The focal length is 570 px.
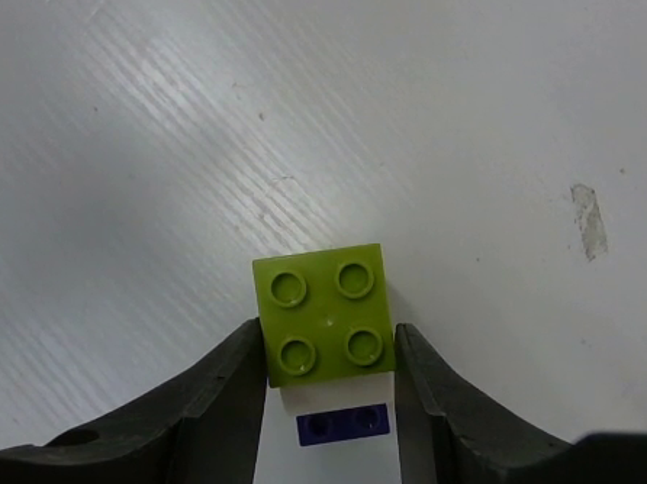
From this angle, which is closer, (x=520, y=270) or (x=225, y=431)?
(x=225, y=431)

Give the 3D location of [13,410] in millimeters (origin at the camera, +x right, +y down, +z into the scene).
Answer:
(-119, 65, 220)

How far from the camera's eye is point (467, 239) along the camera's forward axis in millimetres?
221

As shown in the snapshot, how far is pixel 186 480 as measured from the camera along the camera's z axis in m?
0.077

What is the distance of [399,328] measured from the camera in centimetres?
13.6

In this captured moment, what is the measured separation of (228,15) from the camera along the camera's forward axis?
0.227 meters

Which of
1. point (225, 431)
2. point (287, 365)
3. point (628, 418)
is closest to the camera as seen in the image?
point (225, 431)

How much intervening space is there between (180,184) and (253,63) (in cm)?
5.5

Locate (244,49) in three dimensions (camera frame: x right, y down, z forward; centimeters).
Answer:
(-3.1, -7.5, 22.6)

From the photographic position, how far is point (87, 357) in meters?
0.221

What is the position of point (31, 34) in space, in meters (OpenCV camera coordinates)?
(-0.113, -0.080, 0.227)

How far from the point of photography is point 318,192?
223mm

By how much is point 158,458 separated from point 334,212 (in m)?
0.161

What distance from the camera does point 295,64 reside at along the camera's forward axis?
0.739 feet

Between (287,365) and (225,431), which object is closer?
(225,431)

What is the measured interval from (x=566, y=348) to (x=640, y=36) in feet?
0.423

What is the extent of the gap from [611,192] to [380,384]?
5.43 inches

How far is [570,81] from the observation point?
0.224m

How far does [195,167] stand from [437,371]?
0.486 feet

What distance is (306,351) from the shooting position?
0.450 feet

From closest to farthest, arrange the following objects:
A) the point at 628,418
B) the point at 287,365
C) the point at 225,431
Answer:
the point at 225,431
the point at 287,365
the point at 628,418

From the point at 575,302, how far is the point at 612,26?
112mm
